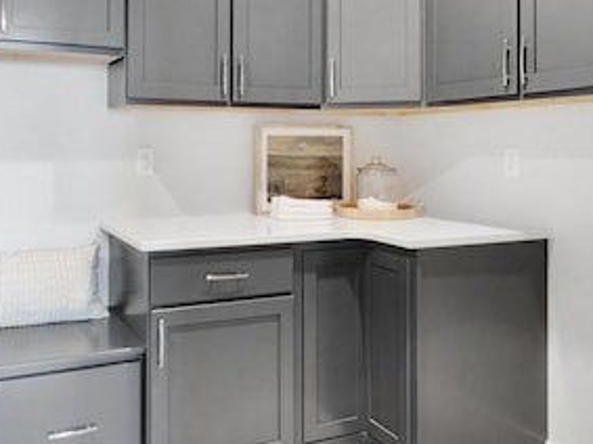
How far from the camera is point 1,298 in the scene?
2.28 m

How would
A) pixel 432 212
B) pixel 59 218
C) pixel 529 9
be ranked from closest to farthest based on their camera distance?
pixel 529 9, pixel 59 218, pixel 432 212

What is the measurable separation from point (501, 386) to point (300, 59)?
1.51 meters

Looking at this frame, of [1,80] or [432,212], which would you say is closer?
[1,80]

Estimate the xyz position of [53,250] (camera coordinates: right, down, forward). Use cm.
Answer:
(-99, 11, 247)

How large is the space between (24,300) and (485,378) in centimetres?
175

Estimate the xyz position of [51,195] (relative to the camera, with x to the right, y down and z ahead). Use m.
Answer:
(-1.03, -0.11, 2.52)

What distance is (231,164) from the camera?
292 cm

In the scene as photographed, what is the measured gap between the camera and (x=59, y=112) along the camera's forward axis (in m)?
2.50

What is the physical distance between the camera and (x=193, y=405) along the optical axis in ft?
7.43

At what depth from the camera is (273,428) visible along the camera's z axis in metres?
2.42

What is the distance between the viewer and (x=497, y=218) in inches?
108

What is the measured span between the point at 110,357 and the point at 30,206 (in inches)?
30.3

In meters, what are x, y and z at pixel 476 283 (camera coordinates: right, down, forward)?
(0.65, 0.22, 2.40)

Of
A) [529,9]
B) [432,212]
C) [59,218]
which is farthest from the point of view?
[432,212]

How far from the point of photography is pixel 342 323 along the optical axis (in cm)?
253

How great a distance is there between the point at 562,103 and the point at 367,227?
0.86 meters

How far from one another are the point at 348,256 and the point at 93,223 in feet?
3.56

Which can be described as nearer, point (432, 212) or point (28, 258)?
point (28, 258)

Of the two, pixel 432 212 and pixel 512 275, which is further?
pixel 432 212

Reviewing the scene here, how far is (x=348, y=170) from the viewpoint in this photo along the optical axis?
10.4ft

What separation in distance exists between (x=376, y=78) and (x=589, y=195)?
918mm

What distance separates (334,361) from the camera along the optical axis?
2.53 metres
